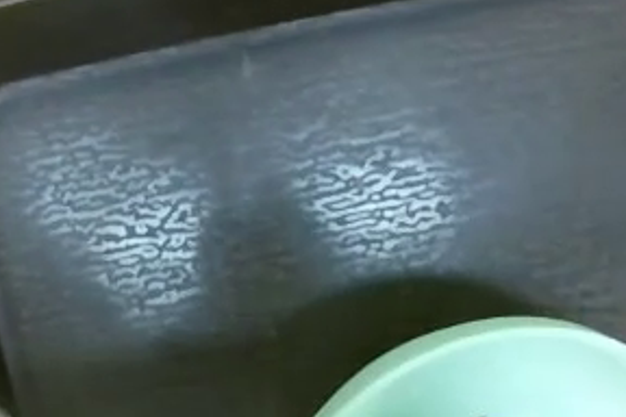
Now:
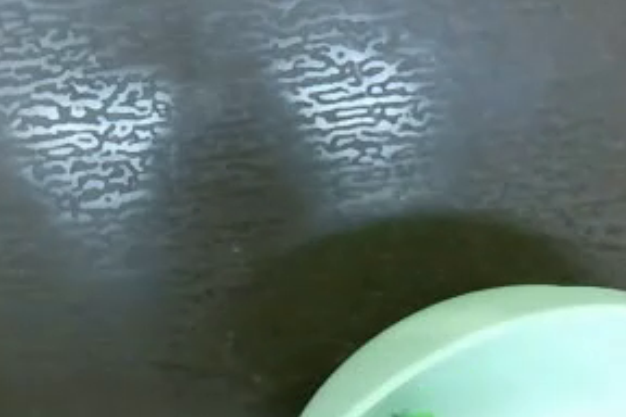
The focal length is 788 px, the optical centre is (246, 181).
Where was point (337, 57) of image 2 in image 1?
[343, 174]
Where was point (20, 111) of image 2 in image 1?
[95, 231]
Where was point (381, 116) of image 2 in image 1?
[381, 217]
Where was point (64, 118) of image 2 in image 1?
[130, 234]
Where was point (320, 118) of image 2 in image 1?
[332, 223]
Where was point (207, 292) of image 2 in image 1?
[251, 368]
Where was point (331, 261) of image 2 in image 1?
[350, 338]
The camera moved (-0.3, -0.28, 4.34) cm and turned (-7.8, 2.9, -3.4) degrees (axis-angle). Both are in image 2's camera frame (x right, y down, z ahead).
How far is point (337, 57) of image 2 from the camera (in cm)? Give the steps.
In image 1: (343, 174)
Lens distortion: small
With the camera's turn undone = (343, 174) rotated by (7.8, -2.9, 3.4) degrees = (307, 71)
Shift in x = 307 - 337 = -30 px
Pixels from centre = 307 - 246 = 61 px
Depth = (focal length * move right - pixels from centre * move ahead) / shift = (788 * (-0.3) - 61 * 4.34) / (-30) = (-236.4 - 264.74) / (-30) = -501.14 / (-30) = 16.7 cm
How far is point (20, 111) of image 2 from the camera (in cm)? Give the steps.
In image 1: (95, 231)
Lens distortion: too large to triangulate
Depth ~ 15.5 cm
